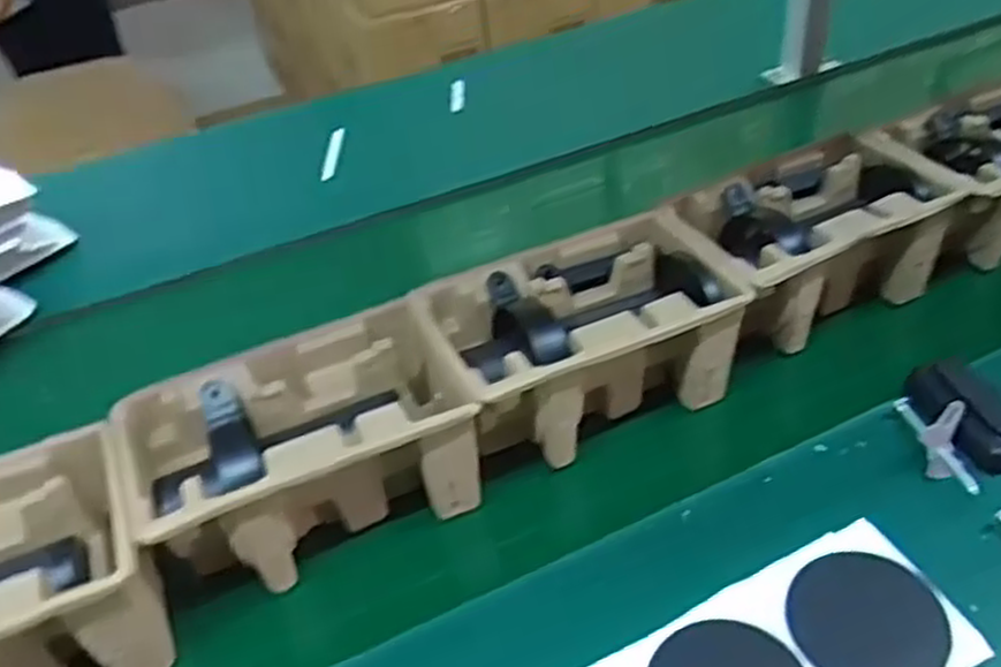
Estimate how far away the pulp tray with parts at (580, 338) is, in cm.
67.8
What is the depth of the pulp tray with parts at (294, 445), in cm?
61.2
